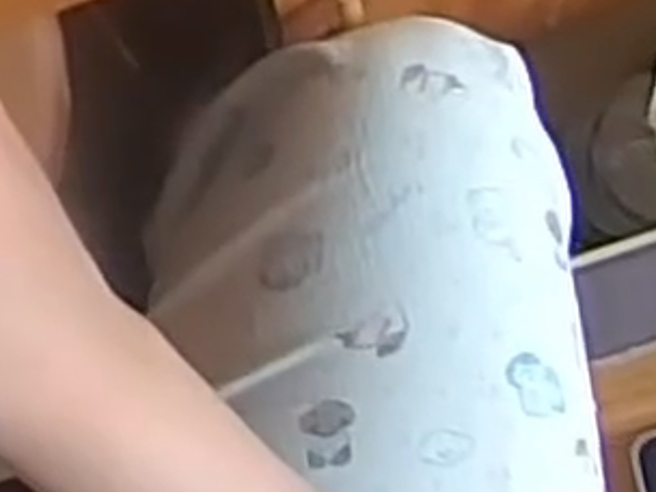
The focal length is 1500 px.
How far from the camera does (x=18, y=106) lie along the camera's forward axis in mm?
661

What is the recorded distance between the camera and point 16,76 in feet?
2.159

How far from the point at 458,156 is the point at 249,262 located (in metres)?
0.092

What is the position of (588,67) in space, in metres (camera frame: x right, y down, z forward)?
(0.173, -0.118, 1.014)

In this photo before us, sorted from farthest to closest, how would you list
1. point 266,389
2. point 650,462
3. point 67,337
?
point 650,462 > point 266,389 > point 67,337

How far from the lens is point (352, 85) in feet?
1.979

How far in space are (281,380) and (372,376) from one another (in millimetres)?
34

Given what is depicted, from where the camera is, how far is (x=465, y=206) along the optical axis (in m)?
0.588

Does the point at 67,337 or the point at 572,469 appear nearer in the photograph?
the point at 67,337

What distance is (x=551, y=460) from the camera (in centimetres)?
57.1

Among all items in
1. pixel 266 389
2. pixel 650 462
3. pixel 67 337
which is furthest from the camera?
pixel 650 462

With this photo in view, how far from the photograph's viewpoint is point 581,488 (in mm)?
578

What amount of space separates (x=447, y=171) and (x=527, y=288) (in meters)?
0.055

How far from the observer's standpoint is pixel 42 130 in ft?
2.207

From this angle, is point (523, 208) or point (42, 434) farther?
point (523, 208)

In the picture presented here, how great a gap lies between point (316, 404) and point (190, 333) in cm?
6.4

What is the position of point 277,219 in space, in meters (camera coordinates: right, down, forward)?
(-0.020, -0.011, 0.594)

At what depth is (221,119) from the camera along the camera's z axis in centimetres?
65.7

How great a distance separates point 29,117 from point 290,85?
0.123 m

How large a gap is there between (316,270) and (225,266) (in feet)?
0.138

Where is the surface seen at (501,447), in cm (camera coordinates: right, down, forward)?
(6.5, 7.6, 56.1)

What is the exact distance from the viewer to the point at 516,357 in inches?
22.54

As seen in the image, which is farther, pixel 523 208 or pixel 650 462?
pixel 650 462
